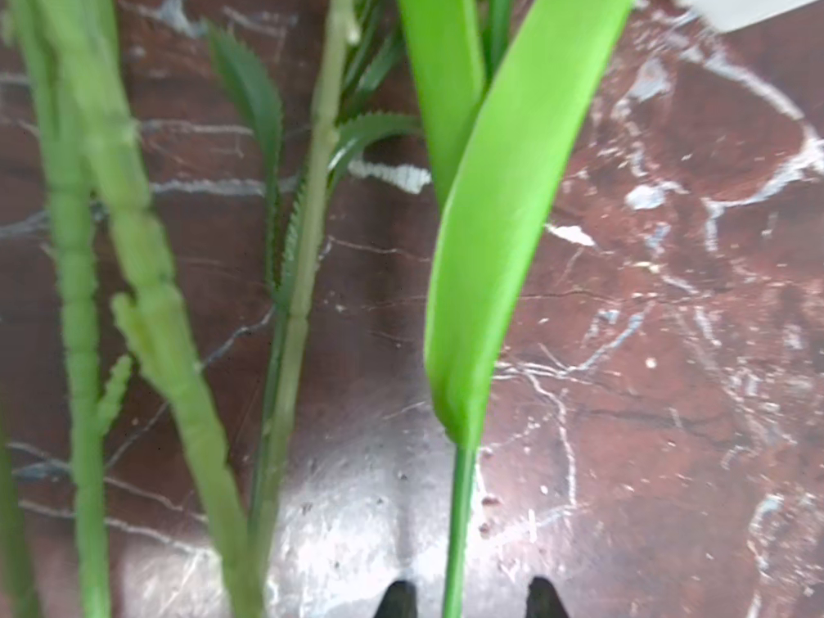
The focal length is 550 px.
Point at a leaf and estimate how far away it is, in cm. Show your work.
Location: (560, 51)
Endpoints: (484, 102), (575, 137)
Size in pixels = √((575 − 484)² + (137 − 102)²) = 97 px
Physical size ≈ 1.8 cm
Distance from the camera = focal length × physical size / size in pixels = 550 × 1.8 / 97 = 10.2 cm
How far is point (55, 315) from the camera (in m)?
0.113
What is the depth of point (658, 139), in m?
0.167
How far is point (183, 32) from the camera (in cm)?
11.8
